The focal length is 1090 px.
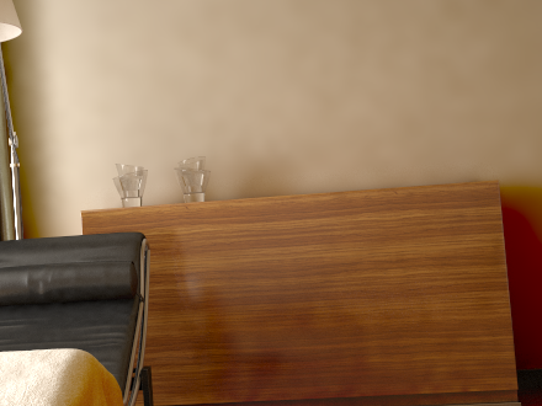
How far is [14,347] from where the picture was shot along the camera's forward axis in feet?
11.7

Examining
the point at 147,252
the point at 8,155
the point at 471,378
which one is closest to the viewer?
the point at 147,252

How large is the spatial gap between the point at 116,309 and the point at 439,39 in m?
2.00

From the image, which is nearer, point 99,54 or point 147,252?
point 147,252

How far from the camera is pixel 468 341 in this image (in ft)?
14.4

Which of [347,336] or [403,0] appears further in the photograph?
[403,0]

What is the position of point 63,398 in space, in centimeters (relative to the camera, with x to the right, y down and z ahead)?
(-49, 46, 254)

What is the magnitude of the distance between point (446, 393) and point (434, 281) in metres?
0.44

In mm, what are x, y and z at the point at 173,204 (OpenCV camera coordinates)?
(-400, 8, 4431)

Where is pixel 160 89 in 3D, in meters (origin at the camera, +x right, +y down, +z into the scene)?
(-0.50, -0.52, 4.88)

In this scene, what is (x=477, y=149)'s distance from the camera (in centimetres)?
482

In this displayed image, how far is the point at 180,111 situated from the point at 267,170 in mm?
475

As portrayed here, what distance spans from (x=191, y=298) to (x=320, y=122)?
1.01 meters

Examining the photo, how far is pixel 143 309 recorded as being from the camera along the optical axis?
3.88 m

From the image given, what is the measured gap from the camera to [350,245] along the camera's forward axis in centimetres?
440

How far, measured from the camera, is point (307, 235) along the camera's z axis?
4410 mm

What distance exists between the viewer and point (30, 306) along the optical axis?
3757 mm

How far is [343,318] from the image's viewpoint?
14.4 ft

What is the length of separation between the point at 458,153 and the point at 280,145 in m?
0.77

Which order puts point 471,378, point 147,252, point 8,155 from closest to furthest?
point 147,252 < point 471,378 < point 8,155

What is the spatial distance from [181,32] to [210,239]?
1.04 metres

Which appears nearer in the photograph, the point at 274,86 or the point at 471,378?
the point at 471,378

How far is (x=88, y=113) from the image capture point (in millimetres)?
4893
